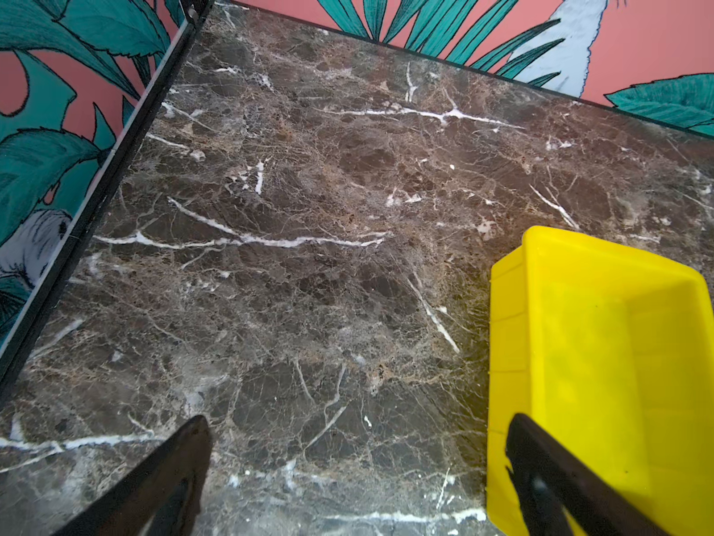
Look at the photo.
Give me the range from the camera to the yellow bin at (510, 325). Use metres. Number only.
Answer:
0.272
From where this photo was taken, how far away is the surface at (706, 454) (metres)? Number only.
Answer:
0.251
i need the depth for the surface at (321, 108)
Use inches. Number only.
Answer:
14.8
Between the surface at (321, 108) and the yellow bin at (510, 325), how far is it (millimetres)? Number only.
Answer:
317
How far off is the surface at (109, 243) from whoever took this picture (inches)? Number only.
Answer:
11.3
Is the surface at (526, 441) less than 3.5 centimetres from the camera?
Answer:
no
